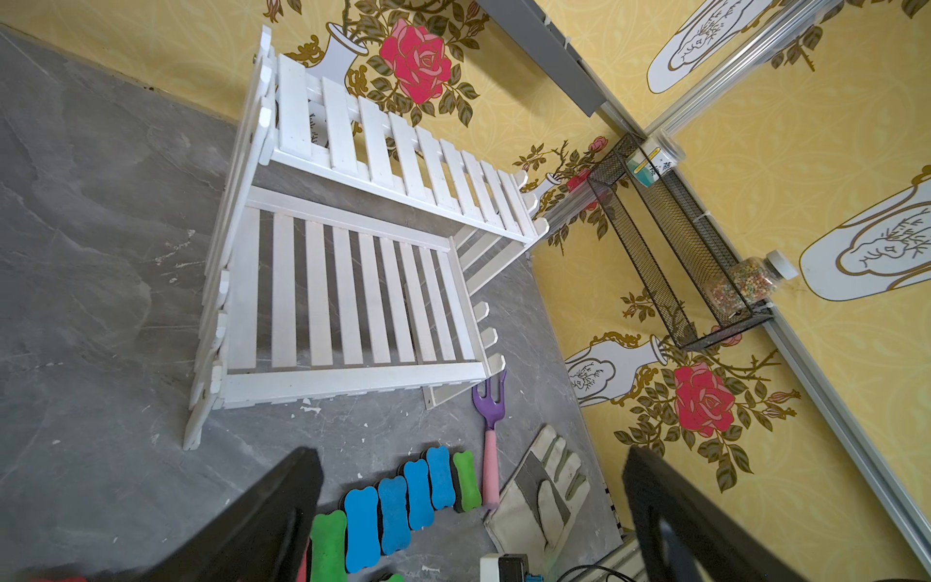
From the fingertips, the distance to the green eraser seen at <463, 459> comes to 43.3 centimeters.
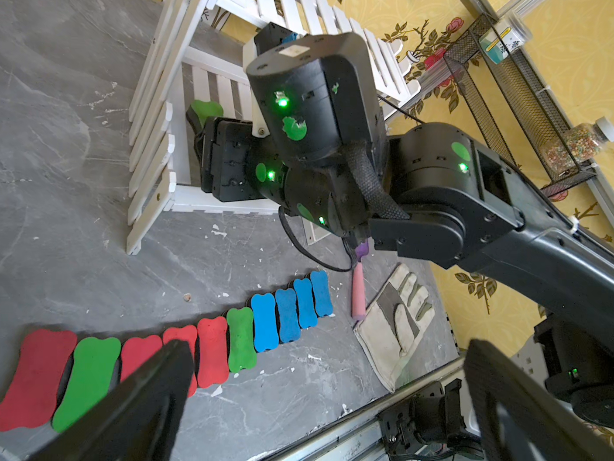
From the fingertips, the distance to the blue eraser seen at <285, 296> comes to 38.0 centimeters.
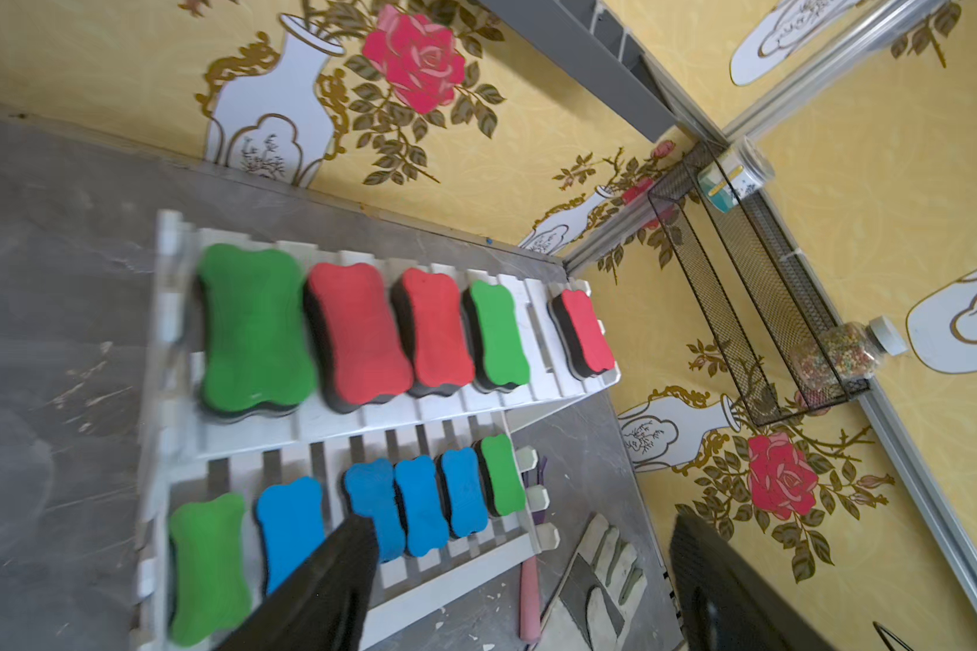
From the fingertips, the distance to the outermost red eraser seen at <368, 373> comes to 11.8 centimeters.
